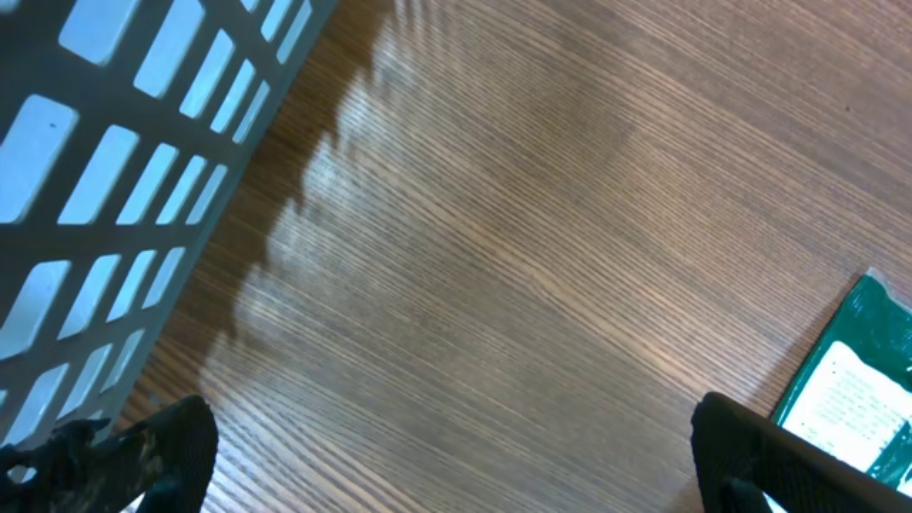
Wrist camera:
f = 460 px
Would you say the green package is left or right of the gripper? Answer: Right
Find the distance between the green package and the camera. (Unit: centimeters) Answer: 24 centimetres
